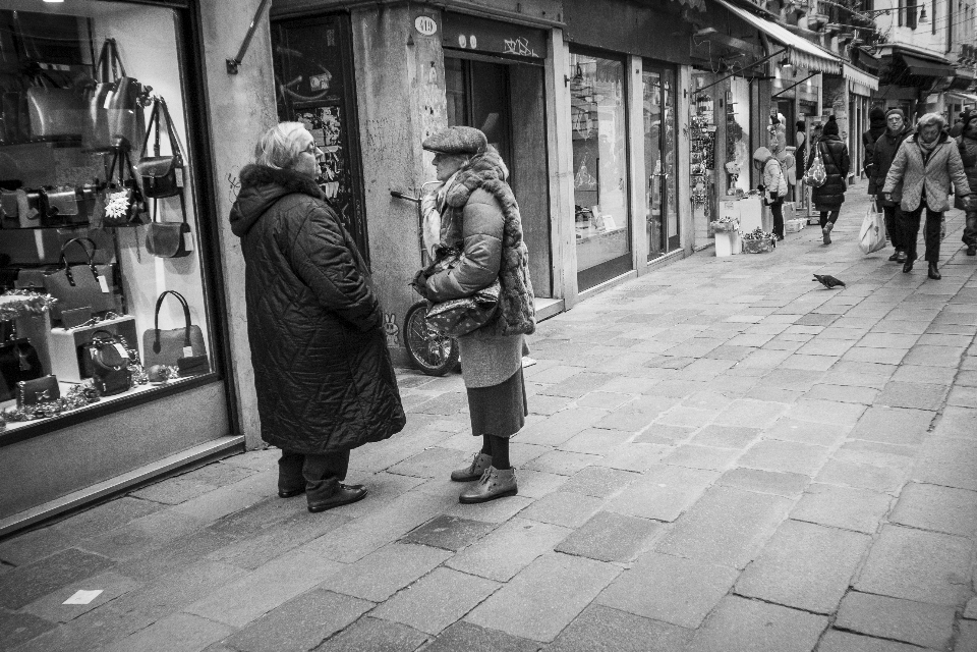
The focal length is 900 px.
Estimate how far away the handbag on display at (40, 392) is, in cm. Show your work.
Endpoints: (15, 395), (59, 386)
Physical span ≈ 23.1 cm
Span in pixels = √((59 - 15)² + (395 - 386)²) = 45 px
Distance = focal length × physical span / span in pixels = 900 × 23.1 / 45 = 462.0 cm
